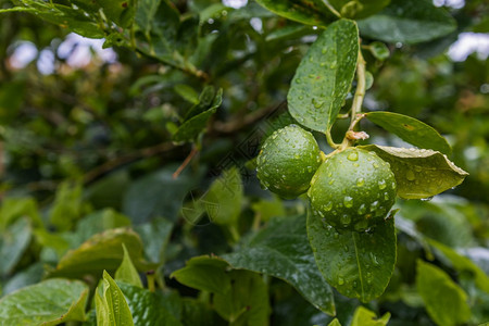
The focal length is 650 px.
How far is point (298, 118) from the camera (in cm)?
36.3
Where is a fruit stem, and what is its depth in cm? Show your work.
Location: (356, 100)
Opposite edges: (348, 146), (361, 50)
Apparent size = sqrt((361 - 348)^2 + (146 - 50)^2) = 97 px
Actual size: about 5.5 cm
Depth = focal length * actual size / apparent size = 650 * 5.5 / 97 = 36.9 cm
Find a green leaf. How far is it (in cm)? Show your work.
Location: (325, 76)
Opposite edges: (305, 126), (348, 21)
Apparent size = sqrt((348 - 305)^2 + (126 - 21)^2) = 113 px
Actual size: about 6.5 cm
Depth = focal length * actual size / apparent size = 650 * 6.5 / 113 = 37.4 cm
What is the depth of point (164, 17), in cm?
46.0
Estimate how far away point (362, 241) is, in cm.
35.1
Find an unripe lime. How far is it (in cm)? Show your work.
Location: (352, 190)
Opposite edges: (312, 207), (392, 174)
Apparent size = sqrt((392 - 312)^2 + (207 - 174)^2) = 87 px
Actual size: about 4.3 cm
Depth = focal length * actual size / apparent size = 650 * 4.3 / 87 = 32.1 cm
